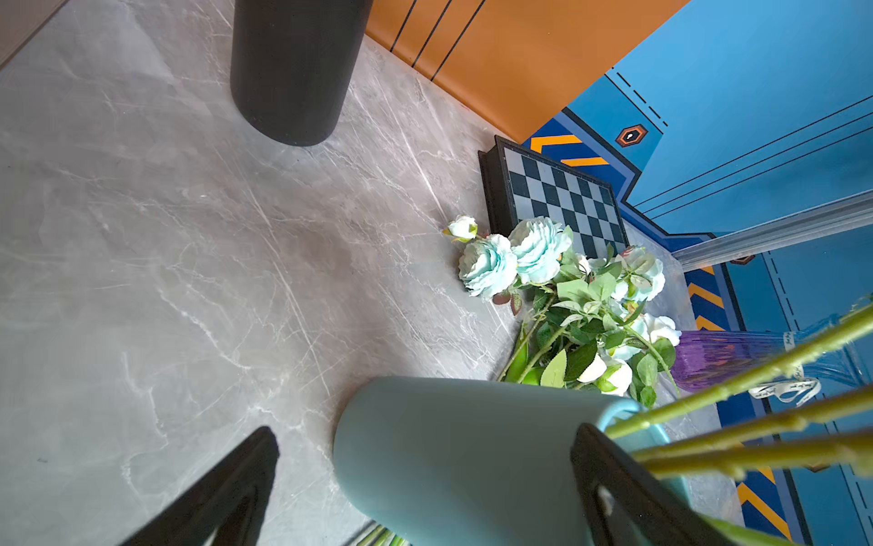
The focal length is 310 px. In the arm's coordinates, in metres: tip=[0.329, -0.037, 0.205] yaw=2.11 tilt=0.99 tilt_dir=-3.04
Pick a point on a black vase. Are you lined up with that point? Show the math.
Black vase: at (295, 38)
Spot straight below the gripper: (300, 417)
Gap right in the picture ~ -0.059 m
Gap up in the picture ~ 0.237 m
Picture right, in the arm's axes = (cos(yaw), sin(yaw)) = (cos(2.11), sin(2.11)) = (-0.513, 0.858)
Picture up, in the arm's axes = (-sin(yaw), cos(yaw)) = (-0.858, -0.513)
Move = gap right * picture right + gap up * picture up = -0.059 * (-0.513, 0.858) + 0.237 * (-0.858, -0.513) = (-0.173, -0.172) m
New position = tip + move = (0.329, -0.037) + (-0.173, -0.172) = (0.156, -0.209) m
Length of the move = sqrt((-0.173)**2 + (-0.172)**2) = 0.244 m
Lined up (within 0.02 m)? 0.244 >= 0.02, so no
